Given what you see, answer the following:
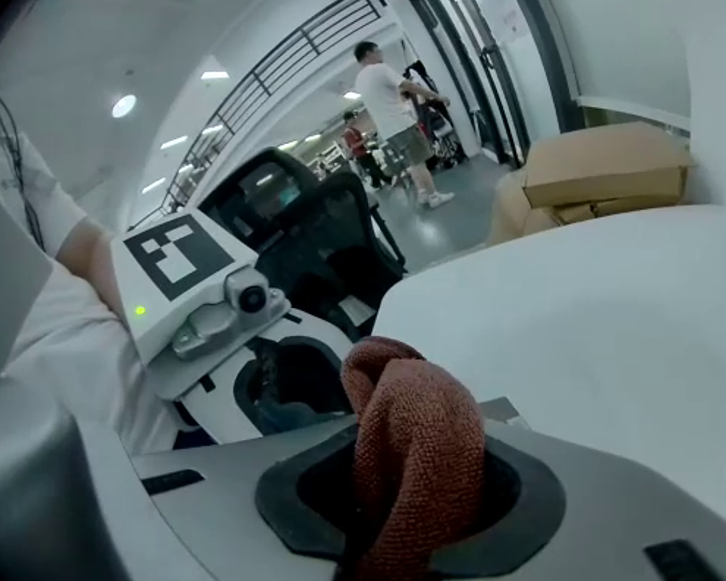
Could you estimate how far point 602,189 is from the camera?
7.72 inches

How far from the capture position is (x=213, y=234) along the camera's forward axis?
0.14 m

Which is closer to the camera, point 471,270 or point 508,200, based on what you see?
point 471,270

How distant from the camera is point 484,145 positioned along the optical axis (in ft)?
8.02

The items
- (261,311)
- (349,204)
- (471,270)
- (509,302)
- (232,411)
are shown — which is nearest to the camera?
(232,411)

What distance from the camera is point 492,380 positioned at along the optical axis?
16.9cm

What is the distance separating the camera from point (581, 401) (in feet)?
0.35

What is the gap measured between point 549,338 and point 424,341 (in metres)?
0.14

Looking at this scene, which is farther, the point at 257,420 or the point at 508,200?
the point at 508,200

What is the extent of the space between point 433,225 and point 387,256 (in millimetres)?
1289

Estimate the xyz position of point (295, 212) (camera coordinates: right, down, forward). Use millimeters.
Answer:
(-162, -183, 517)

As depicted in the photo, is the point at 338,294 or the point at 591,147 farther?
the point at 338,294

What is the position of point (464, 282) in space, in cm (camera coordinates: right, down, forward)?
(13.5, -1.2, 27.7)

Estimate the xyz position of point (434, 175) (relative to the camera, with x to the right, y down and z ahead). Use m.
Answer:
(0.988, -1.713, 2.955)

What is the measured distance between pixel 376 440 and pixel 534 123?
1.97 m

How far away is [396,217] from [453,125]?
1662 millimetres

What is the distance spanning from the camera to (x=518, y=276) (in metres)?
0.23

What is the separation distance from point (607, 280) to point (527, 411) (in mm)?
166

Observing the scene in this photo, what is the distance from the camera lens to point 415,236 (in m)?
2.01

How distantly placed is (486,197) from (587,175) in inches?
75.57

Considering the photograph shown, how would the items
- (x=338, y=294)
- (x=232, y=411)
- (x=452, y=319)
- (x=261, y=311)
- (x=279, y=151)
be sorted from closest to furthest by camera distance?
1. (x=232, y=411)
2. (x=261, y=311)
3. (x=452, y=319)
4. (x=279, y=151)
5. (x=338, y=294)

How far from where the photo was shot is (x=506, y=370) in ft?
0.55

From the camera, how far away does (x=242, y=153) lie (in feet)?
13.00
